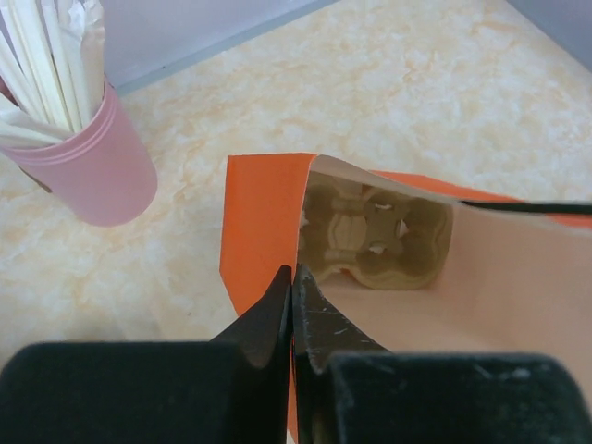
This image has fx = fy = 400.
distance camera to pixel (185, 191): 478 millimeters
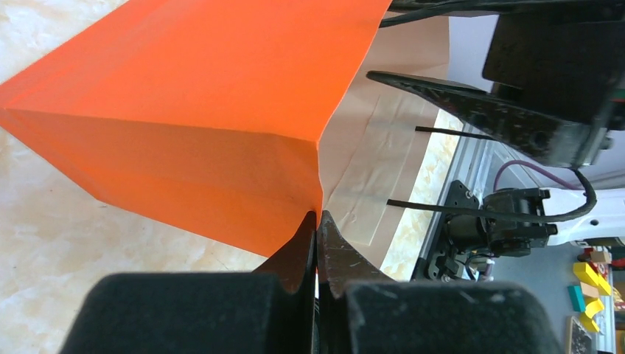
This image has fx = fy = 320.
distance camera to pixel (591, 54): 136 millimeters
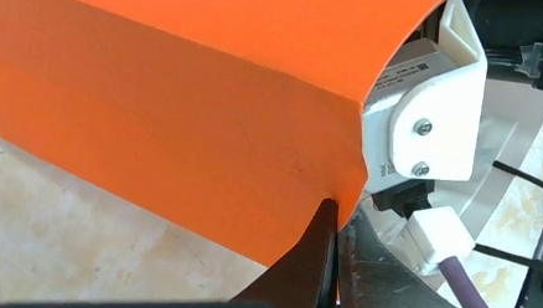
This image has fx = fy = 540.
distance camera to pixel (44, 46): 177 millimeters
